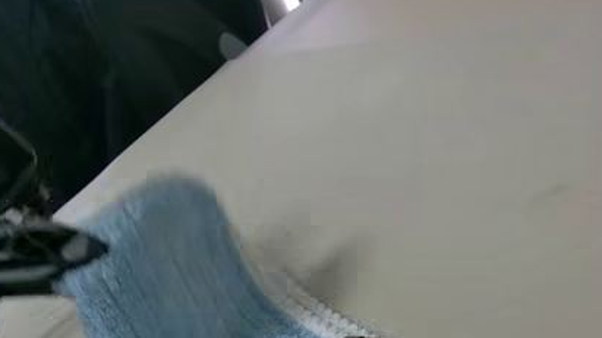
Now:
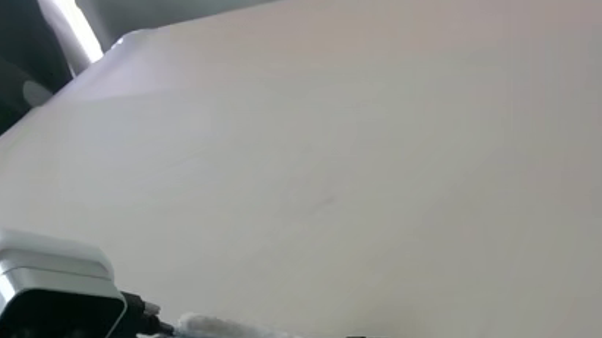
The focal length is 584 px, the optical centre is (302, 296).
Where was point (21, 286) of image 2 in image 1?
moved
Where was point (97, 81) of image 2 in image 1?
[290, 32]
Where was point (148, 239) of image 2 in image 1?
[320, 219]
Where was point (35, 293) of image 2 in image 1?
moved
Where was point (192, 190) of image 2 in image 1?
[374, 165]
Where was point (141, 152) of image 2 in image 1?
[324, 115]
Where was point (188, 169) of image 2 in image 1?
[371, 138]
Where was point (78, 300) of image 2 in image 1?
moved
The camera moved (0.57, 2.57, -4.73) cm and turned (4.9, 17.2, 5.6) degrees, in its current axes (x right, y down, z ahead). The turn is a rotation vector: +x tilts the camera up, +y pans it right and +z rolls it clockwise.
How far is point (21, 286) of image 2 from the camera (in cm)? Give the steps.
In image 1: it moved, so can't triangulate
Depth ≈ 16.8 cm
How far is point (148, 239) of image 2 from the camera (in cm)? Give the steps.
In image 1: (320, 219)
Lens distortion: small
Without the rotation = (320, 219) rotated by (-4.9, -17.2, -5.6) degrees = (136, 275)
Disparity in y = 275 - 239 = 36 px
Pixels from centre = 275 - 296 = -21 px
Depth = (focal length * move down - pixels from centre * move ahead) / disparity = (584 * 2.57 - (-21) * (-4.73)) / 36 = (1500.88 - 99.33) / 36 = 1401.55 / 36 = 38.9 cm
